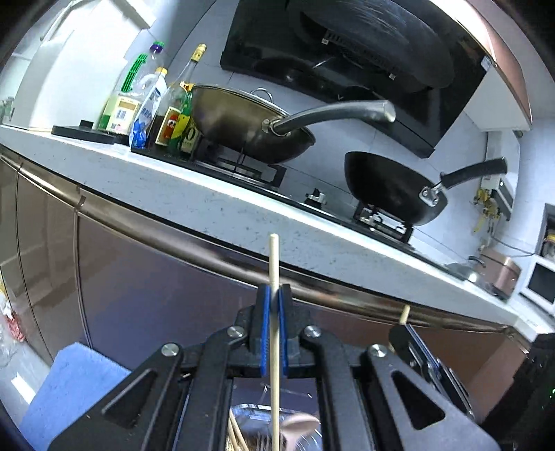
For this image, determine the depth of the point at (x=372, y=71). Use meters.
About 0.483 meters
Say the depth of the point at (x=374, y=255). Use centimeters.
About 19.3 centimeters
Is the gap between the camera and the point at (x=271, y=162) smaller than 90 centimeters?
Yep
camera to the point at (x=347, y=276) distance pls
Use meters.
About 0.198 meters
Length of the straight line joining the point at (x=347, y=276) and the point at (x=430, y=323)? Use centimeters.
About 19.9 centimeters
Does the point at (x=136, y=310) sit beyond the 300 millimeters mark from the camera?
Nope
